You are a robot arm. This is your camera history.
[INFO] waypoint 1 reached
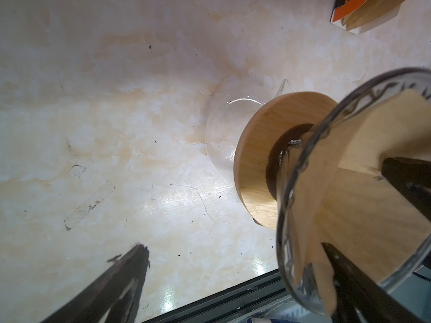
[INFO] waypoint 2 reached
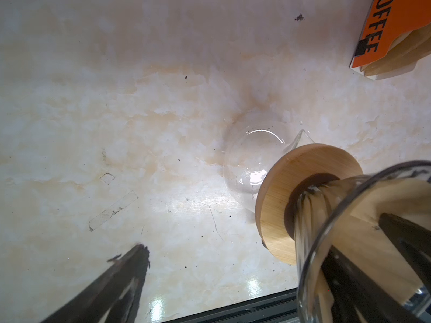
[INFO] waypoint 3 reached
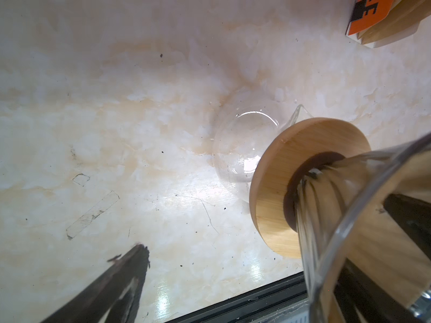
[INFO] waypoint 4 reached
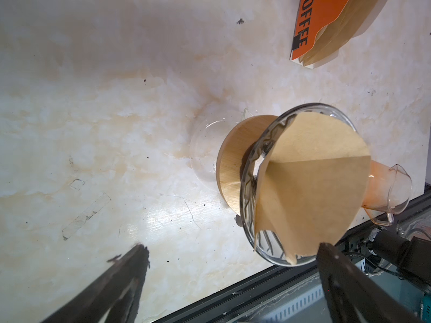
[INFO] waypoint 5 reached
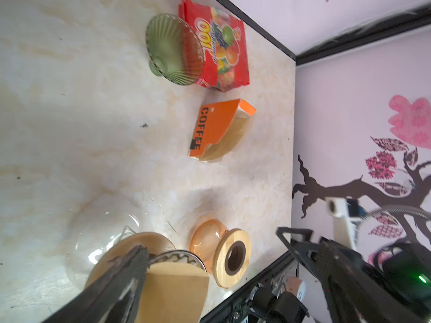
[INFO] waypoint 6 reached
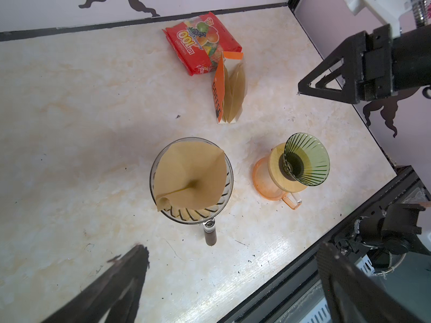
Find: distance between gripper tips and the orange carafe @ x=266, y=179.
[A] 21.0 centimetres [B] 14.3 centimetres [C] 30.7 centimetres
C
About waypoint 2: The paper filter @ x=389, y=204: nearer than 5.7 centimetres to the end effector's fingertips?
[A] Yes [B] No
B
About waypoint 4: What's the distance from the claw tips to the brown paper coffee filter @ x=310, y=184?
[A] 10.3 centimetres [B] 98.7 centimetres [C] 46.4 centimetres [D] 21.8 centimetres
A
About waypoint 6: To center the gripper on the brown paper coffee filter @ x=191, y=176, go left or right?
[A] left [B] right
A
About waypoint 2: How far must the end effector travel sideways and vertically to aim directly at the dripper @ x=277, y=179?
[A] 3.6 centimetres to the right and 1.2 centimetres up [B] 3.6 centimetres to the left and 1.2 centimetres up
A
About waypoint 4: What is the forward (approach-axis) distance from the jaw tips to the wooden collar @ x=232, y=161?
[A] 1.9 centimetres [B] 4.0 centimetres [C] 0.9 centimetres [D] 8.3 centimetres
D
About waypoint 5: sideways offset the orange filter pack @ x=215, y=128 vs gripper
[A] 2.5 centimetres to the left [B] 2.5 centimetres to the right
A
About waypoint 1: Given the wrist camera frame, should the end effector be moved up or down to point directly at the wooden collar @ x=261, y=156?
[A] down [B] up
B
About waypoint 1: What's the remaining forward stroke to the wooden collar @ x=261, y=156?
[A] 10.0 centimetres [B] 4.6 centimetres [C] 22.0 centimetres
B
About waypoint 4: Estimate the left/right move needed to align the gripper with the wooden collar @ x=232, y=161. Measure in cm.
0.3 centimetres to the right
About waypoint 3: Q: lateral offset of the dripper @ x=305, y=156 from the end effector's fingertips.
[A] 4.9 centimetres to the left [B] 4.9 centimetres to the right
B
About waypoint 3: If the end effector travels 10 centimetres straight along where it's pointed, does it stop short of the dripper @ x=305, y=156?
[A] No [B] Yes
A
